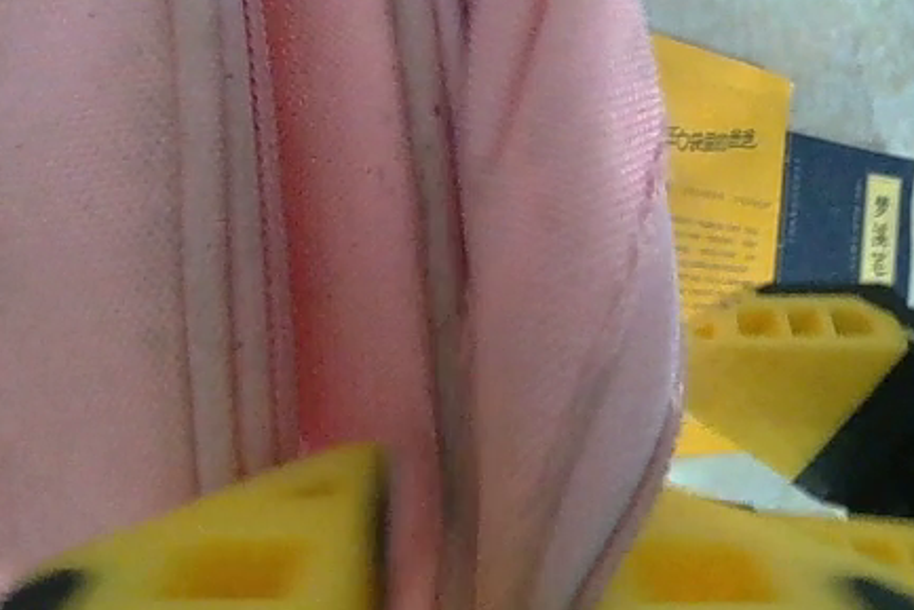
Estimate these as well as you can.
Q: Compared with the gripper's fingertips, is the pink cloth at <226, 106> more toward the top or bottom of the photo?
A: Top.
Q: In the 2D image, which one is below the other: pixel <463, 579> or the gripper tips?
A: Pixel <463, 579>.
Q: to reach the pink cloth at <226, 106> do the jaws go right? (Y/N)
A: N
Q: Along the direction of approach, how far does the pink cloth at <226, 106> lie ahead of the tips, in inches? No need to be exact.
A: 1 in forward.
